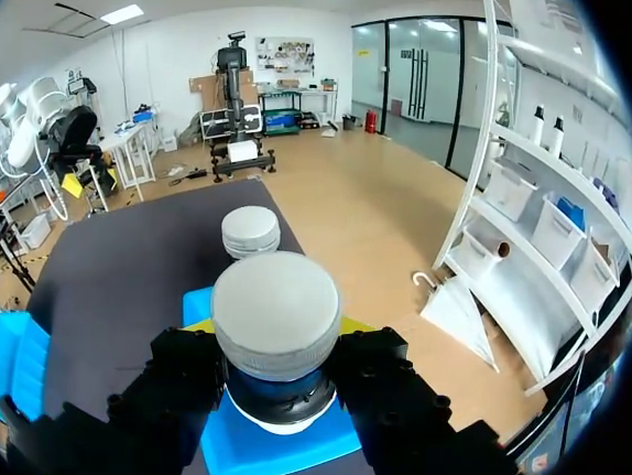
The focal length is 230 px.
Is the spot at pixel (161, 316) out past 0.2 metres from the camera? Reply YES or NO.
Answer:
YES
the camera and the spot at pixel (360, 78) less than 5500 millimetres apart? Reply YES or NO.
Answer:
YES
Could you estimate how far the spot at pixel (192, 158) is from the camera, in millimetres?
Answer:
In this image, the depth of the spot at pixel (192, 158) is roughly 2787 millimetres.
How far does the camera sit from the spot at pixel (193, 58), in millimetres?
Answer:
The spot at pixel (193, 58) appears at a camera distance of 2585 millimetres.
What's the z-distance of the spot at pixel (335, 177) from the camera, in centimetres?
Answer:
Looking through the camera, the spot at pixel (335, 177) is about 243.3 centimetres away.
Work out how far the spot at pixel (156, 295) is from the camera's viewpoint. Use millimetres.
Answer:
The estimated depth of the spot at pixel (156, 295) from the camera is 313 millimetres.
